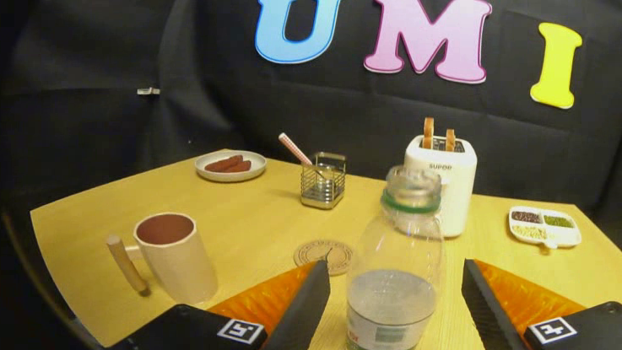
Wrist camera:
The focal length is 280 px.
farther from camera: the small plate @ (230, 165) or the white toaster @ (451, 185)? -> small plate
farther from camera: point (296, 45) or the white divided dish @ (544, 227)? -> point (296, 45)
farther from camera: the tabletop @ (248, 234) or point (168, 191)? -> point (168, 191)
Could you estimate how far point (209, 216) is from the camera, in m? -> 0.514
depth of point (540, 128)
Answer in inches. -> 21.7
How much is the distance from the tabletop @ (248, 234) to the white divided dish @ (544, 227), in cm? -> 54.6
